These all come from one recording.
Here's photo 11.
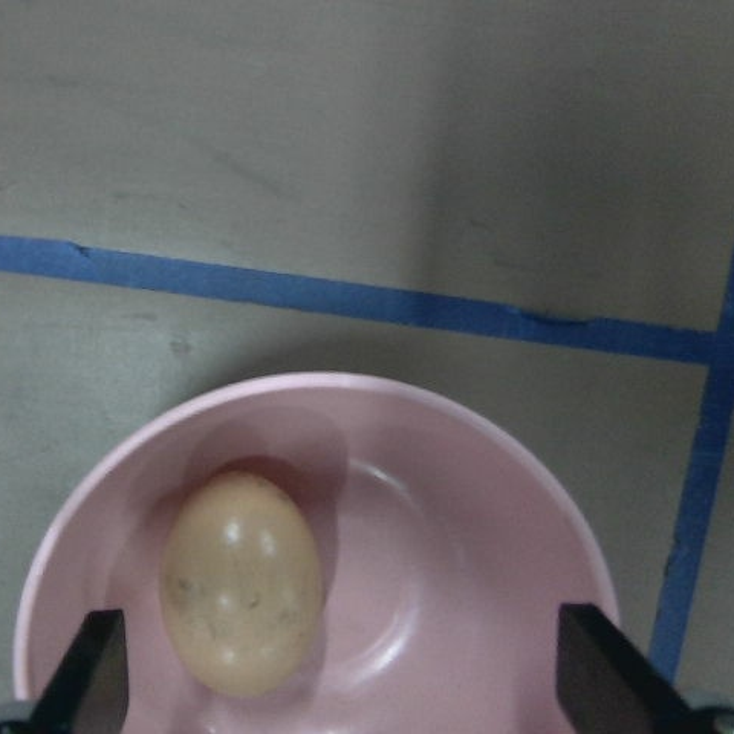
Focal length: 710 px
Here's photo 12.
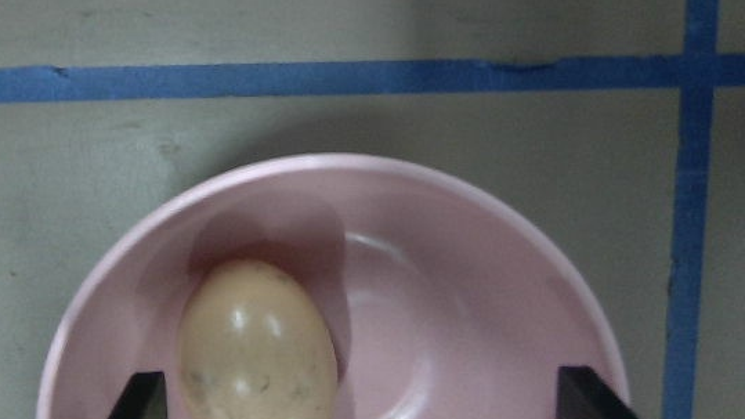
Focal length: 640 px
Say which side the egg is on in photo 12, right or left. Left.
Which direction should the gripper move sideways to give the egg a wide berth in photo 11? Right.
